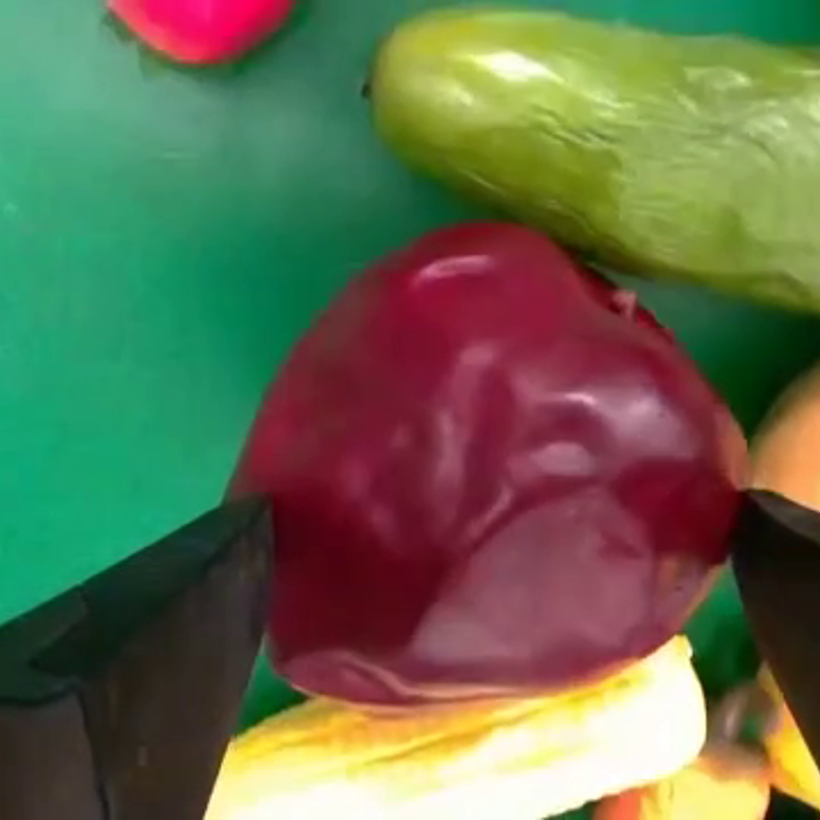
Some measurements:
### If a robot misplaced the dark red fruit at pixel (490, 502) onto the green cucumber at pixel (775, 171)'s location, which direction in the image fixes it, right or left?
A) left
B) right
A

### If someone wrongly assumed the yellow fruit at pixel (456, 741) and the dark red fruit at pixel (490, 502) were equally far from the camera, would they underestimate or overestimate how big the yellow fruit at pixel (456, 741) is compared with the dark red fruit at pixel (490, 502)?
A) underestimate
B) overestimate
A

### Suppose the green cucumber at pixel (775, 171) is pushed on its left side, camera view. Does it slide toward the yellow fruit at pixel (456, 741)?
A) yes
B) no
B

### A helper must lay a rope straight from the camera to one object. Which requires the shortest rope, the dark red fruit at pixel (490, 502) or the yellow fruit at pixel (456, 741)?
A) the yellow fruit
B) the dark red fruit
B

